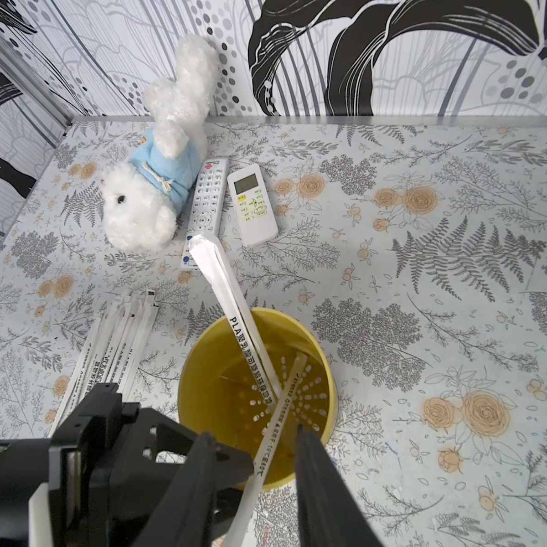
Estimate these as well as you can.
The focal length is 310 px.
Along the approach direction, how far must the gripper still advance to reach the soft toy at (146,187)? Answer in a sentence.

The forward offset of the soft toy at (146,187) from the gripper's fingertips along the approach axis is 0.366 meters.

fingertips to the long remote at (210,188), forward component along the gripper's pointing direction only? Answer in a sentence.

Along the gripper's pointing direction, the long remote at (210,188) lies ahead of the fingertips by 0.419 meters.

Looking at the gripper, is the yellow cup at (207,399) off to its left or its right? Answer in a sentence.

The lateral correction needed for the yellow cup at (207,399) is to the left.

How far must I push the gripper forward so the fingertips line up with the yellow cup at (207,399)? Answer in a sentence.

Ignoring sideways offset, the yellow cup at (207,399) is ahead of the fingertips along the tool axis by 0.125 meters.

L/R offset to the soft toy at (146,187) from the tips? Answer in a sentence.

The lateral offset of the soft toy at (146,187) from the gripper fingertips is 0.156 meters left.

